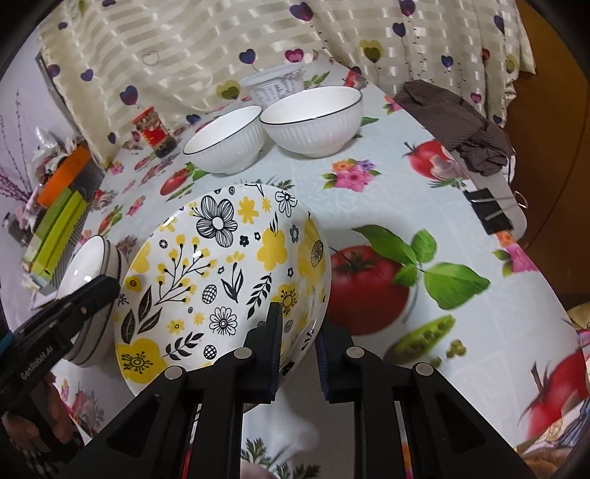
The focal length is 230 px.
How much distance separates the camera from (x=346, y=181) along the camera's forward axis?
211mm

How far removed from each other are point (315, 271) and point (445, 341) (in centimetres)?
9.4

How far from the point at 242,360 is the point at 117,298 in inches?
5.28

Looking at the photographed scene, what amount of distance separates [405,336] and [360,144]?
21.6 centimetres

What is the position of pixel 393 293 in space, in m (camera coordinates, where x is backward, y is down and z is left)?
(-0.139, 0.029, -0.066)

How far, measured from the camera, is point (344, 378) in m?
0.07

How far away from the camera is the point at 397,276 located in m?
0.14

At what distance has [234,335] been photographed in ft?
0.50

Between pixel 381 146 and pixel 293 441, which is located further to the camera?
pixel 381 146

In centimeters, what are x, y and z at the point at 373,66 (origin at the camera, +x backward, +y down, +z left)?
(-44.4, -50.9, -22.0)

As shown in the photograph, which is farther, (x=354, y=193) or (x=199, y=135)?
(x=199, y=135)

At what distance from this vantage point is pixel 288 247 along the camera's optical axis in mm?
154

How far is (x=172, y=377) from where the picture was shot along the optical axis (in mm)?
60

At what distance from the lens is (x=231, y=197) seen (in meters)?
0.17

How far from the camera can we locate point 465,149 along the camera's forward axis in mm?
401

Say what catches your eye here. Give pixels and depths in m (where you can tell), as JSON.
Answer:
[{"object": "yellow flowered plate", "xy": [225, 272], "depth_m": 0.176}, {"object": "brown cloth", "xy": [457, 125], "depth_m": 0.384}, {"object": "black binder clip", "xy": [492, 210]}]

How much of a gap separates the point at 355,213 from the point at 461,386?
0.15m

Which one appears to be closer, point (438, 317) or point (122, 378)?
point (438, 317)
